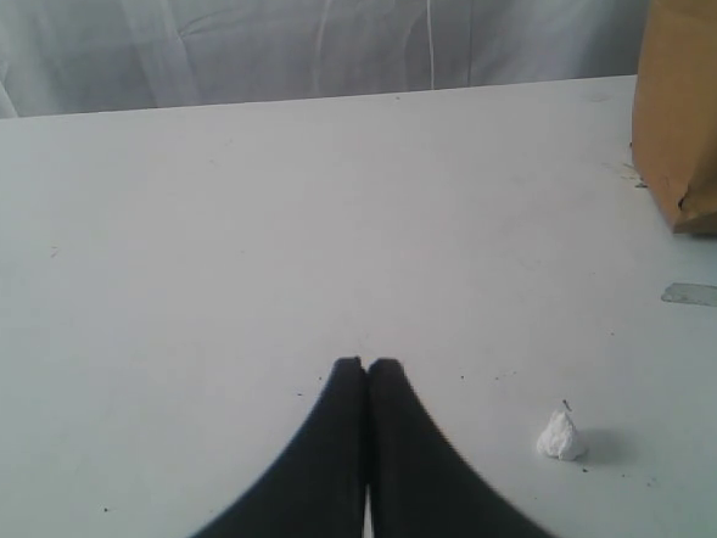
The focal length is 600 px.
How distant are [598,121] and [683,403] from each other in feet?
1.262

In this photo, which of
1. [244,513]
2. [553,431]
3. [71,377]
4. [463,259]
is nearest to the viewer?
[244,513]

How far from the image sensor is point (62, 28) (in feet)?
2.289

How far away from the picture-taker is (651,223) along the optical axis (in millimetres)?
458

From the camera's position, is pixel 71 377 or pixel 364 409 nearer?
pixel 364 409

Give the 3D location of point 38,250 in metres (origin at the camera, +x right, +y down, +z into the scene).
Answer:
(-0.249, -0.015, 0.471)

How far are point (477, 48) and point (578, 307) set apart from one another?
0.500 metres

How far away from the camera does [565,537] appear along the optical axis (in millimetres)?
263

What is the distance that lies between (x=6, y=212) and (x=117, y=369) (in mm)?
255

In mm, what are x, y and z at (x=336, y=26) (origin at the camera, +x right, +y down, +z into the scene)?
(-27, -303, 736)

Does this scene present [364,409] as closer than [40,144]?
Yes

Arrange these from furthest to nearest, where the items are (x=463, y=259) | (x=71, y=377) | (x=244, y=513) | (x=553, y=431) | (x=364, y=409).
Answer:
1. (x=463, y=259)
2. (x=71, y=377)
3. (x=553, y=431)
4. (x=364, y=409)
5. (x=244, y=513)

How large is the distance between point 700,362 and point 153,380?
1.015 ft

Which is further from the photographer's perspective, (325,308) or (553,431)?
(325,308)

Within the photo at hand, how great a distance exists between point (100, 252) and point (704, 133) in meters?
0.433

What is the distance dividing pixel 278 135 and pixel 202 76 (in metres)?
0.198

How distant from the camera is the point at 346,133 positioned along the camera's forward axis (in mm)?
627

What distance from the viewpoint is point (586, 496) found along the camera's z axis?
0.911ft

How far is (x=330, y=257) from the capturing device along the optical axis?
0.441m

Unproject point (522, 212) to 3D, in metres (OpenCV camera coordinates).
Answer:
(0.132, -0.046, 0.480)

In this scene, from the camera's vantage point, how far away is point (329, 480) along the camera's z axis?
76 mm

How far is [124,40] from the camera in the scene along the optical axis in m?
0.716

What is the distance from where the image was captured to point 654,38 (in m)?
0.435
